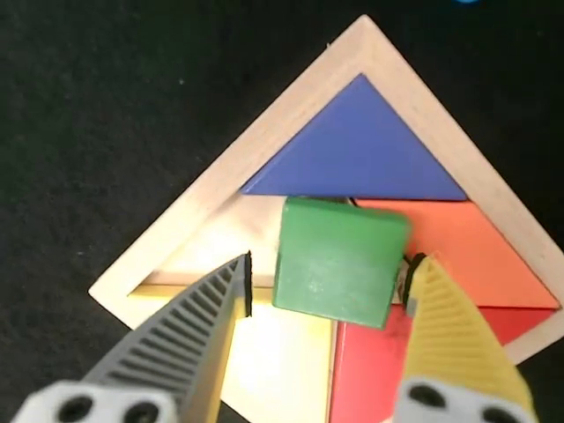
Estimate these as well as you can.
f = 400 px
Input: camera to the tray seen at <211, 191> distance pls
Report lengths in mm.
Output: I'd say 140 millimetres.
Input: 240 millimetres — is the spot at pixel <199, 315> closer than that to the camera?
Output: yes
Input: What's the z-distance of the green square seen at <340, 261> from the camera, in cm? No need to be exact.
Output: I'd say 13 centimetres.
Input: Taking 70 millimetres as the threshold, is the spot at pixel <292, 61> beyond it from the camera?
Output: yes
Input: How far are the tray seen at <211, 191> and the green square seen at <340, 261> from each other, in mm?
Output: It's about 51 millimetres.
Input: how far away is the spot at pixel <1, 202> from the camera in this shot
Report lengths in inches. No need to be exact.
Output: The spot at pixel <1, 202> sits about 6 inches away.
